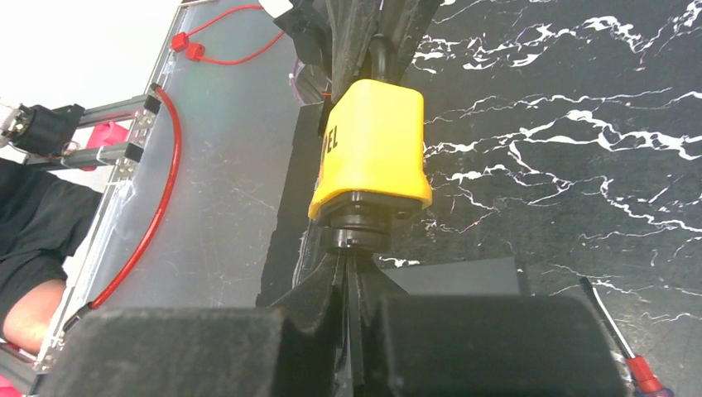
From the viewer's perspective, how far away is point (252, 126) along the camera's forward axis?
1.853ft

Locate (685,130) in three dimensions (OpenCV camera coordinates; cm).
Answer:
(27.6, -6.0, 29.4)

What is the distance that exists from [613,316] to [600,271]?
35 millimetres

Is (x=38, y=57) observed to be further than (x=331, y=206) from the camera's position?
Yes

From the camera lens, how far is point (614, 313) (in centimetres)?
27.5

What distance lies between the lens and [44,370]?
1.19 inches

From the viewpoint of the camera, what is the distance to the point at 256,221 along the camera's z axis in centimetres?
48.8

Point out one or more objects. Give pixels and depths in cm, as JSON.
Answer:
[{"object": "keyway", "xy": [364, 225], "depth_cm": 10.4}]

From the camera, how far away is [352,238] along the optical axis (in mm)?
106

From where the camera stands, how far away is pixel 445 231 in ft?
1.183

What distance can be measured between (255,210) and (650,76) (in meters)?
0.456

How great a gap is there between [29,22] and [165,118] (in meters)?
0.564

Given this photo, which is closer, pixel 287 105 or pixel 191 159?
pixel 287 105

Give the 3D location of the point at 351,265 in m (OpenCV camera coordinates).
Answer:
(0.000, 0.020, 0.112)

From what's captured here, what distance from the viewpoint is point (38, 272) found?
781mm

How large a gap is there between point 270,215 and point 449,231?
24.0 cm

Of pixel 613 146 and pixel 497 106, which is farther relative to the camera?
pixel 497 106

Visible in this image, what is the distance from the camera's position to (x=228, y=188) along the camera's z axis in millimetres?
540
